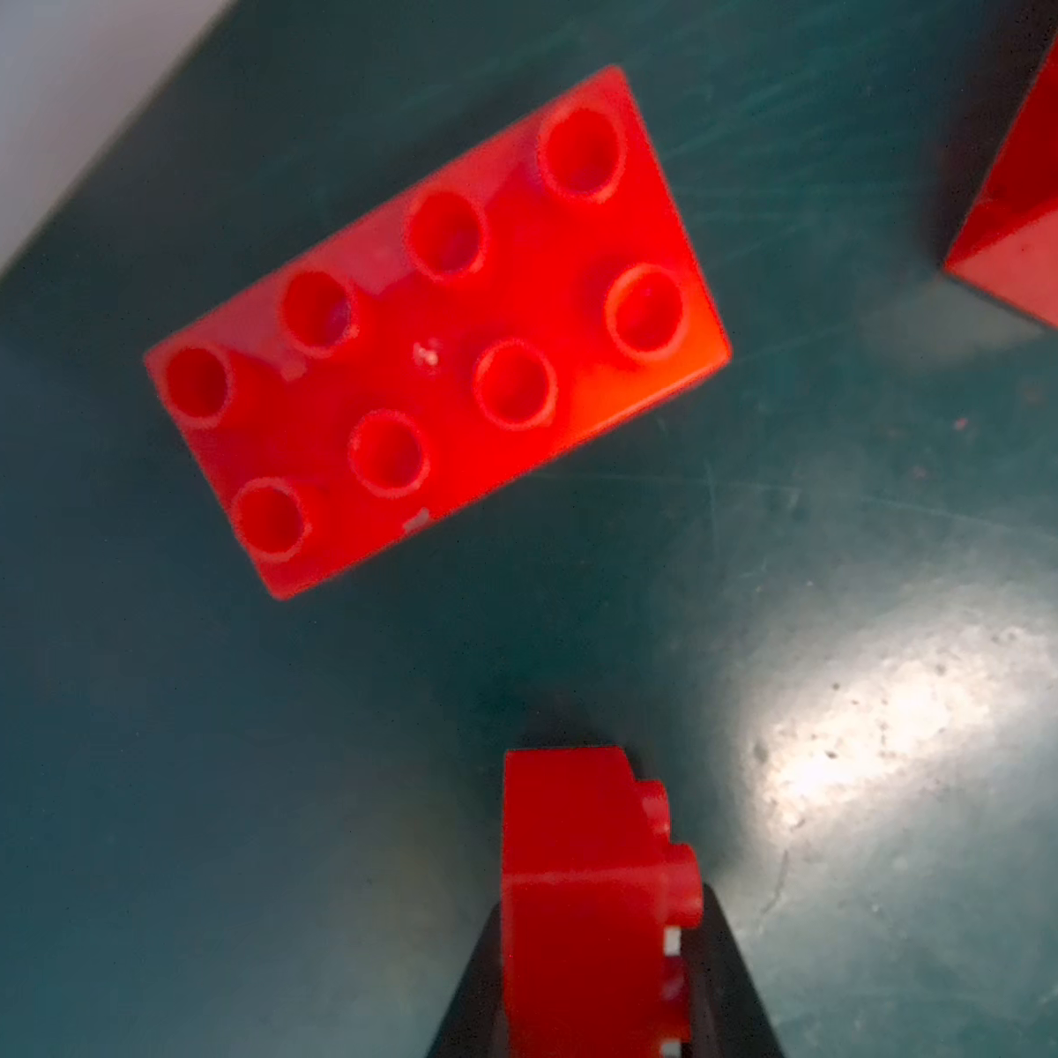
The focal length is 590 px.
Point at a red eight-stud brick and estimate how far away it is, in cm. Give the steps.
Pixel: (440, 329)
Edge pixels: (204, 473), (678, 211)
Apparent size = √((678 − 204)² + (473 − 211)²) = 542 px
Actual size ≈ 7.0 cm
Distance from the camera = focal length × actual size / apparent size = 590 × 7.0 / 542 = 7.6 cm
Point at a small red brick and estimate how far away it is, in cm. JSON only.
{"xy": [577, 862], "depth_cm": 7.0}
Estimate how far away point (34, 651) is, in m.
0.099
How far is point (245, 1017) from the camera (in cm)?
11.1
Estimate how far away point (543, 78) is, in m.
0.079
